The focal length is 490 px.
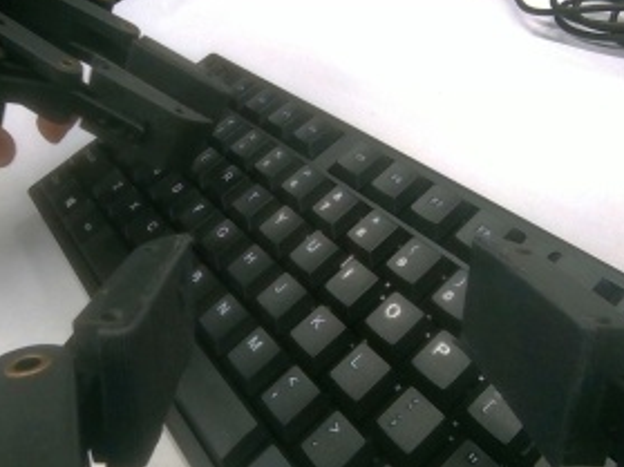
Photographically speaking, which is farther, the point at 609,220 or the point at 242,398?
the point at 609,220

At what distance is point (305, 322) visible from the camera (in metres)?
0.152

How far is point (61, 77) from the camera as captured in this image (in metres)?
0.138

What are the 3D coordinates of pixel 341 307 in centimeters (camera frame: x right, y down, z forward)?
(0.9, 2.3, 15.3)

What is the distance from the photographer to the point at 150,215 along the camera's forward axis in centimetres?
20.1

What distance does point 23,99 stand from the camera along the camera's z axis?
140mm

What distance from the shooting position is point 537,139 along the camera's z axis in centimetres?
20.3

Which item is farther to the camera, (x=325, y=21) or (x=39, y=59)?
(x=325, y=21)

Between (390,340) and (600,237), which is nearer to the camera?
(390,340)

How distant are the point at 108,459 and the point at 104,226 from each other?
0.155 m

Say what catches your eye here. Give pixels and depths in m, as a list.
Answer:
- keyboard (316, 258): 0.166 m

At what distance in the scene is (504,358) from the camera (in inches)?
3.44

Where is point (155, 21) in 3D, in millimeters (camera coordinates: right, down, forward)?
(-116, -158, 354)

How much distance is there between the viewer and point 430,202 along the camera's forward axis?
6.58 inches

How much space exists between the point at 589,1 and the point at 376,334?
204 mm

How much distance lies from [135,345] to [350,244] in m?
0.108

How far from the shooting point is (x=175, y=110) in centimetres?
15.6

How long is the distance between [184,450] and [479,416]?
0.282ft
